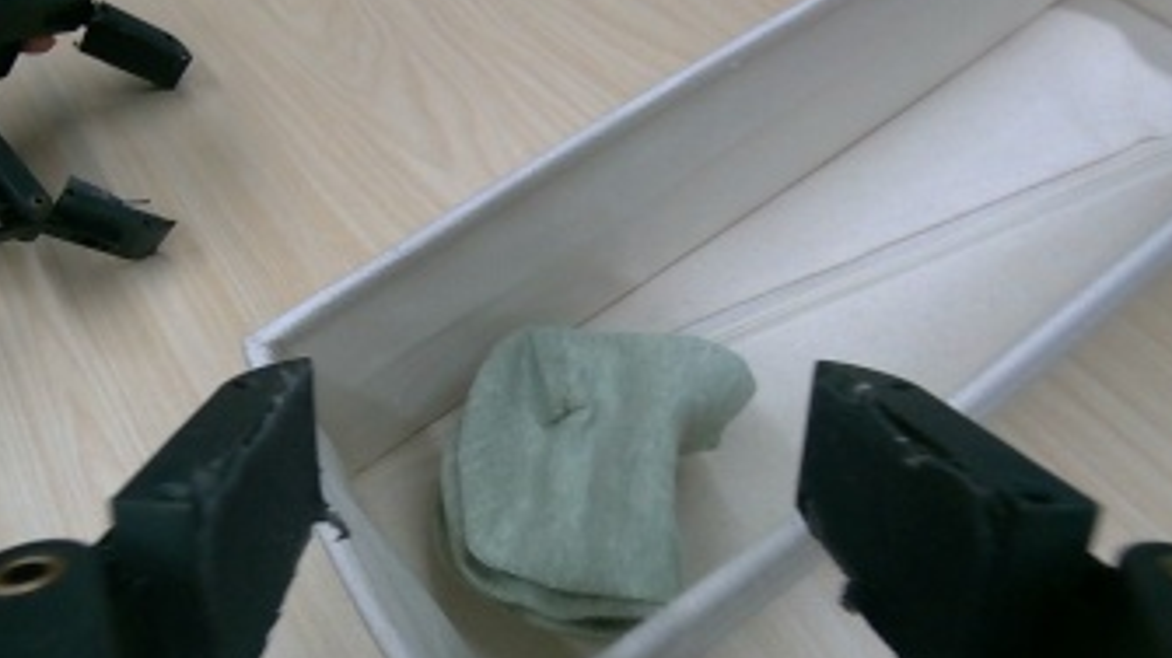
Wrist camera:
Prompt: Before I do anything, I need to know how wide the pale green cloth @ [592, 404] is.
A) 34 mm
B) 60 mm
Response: B

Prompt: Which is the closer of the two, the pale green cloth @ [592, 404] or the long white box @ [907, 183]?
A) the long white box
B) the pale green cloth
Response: B

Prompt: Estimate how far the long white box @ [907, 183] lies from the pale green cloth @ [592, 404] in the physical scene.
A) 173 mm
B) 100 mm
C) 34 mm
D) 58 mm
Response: A

